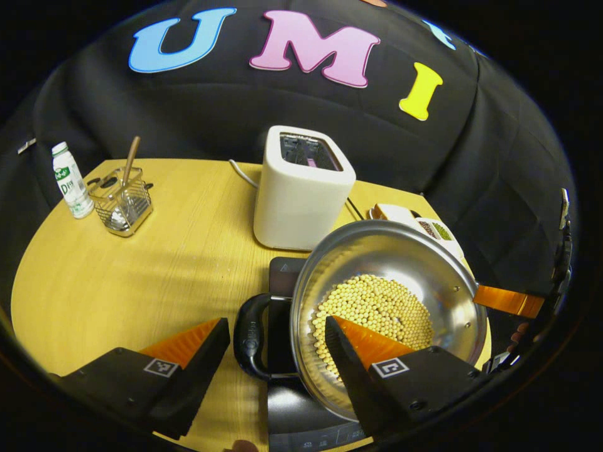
Estimate how far the white toaster seen at (303, 188) lies from the steel pot seen at (387, 314) in the physical scene.
Estimated: 0.213 metres.
what is distance of the point at (172, 329) to the camera
It's 0.191 metres away.
What is the depth value of the white toaster seen at (303, 188)?
Depth: 0.240 metres.
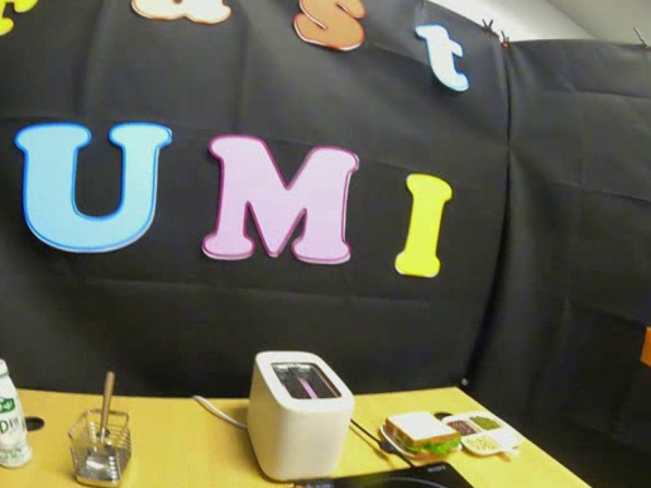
Estimate how far the small bottle seen at (5, 430) lies from the point at (10, 433) in the physical scene.
Estimated: 0.010 metres.
what is distance of the small bottle seen at (5, 430) to the camera
It's 0.379 metres away.
What is the depth value of the point at (51, 481)?
Depth: 0.389 metres.
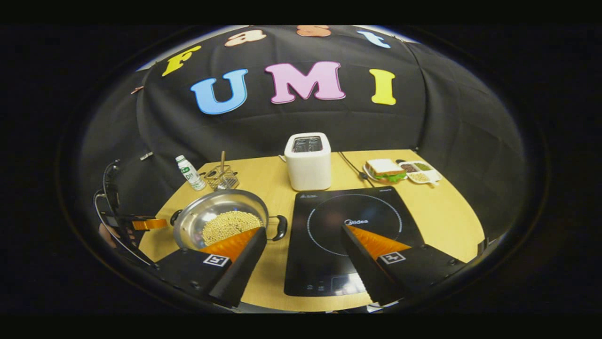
Estimate how far the flat black induction cooktop seen at (325, 235) lies from the point at (286, 91) in the physical scene.
Estimated: 0.685 metres.
what is distance of the flat black induction cooktop seen at (325, 235) to the camera
It's 0.250 metres away.
What is the depth value of the point at (396, 197)?
Depth: 0.302 metres.
